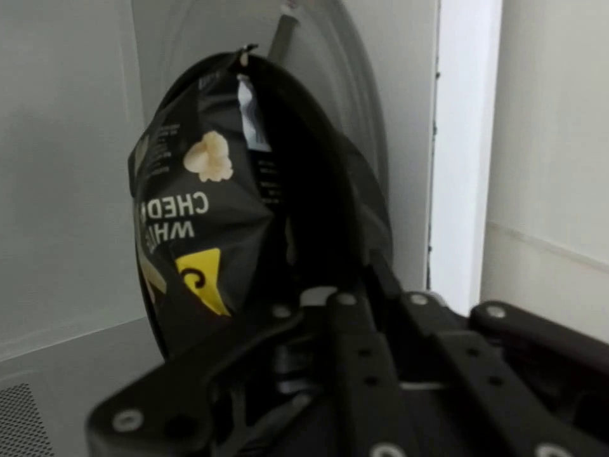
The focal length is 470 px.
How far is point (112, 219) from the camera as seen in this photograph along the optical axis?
47.6 cm

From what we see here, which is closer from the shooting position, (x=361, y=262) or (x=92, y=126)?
(x=361, y=262)

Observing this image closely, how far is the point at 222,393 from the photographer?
0.10 meters

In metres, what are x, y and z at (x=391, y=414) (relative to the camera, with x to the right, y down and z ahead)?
(0.014, 0.031, 0.079)

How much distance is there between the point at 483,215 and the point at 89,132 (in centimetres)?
37.5

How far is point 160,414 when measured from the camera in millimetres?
84

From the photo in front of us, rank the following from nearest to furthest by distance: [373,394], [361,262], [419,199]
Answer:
[373,394] < [361,262] < [419,199]

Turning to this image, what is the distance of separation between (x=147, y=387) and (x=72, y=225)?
0.41m

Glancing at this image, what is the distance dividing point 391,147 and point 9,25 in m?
0.36

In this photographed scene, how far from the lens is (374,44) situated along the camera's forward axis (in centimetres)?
22.4

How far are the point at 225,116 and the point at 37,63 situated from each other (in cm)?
33.9

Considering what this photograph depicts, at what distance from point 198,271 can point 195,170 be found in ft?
0.12

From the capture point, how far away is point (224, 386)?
96 millimetres

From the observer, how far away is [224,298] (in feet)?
0.51

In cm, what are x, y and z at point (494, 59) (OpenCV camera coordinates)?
(8.5, -7.7, 21.9)

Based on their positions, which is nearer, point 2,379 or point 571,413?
point 571,413

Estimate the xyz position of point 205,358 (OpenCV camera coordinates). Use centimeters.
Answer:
(-2.2, 2.8, 10.0)

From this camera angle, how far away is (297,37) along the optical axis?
0.27 metres

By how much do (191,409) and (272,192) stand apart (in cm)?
8.9

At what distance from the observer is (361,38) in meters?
0.23

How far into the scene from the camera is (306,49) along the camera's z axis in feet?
0.86

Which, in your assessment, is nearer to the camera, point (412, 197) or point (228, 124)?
point (228, 124)

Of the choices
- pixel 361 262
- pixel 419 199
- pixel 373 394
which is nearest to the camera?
pixel 373 394
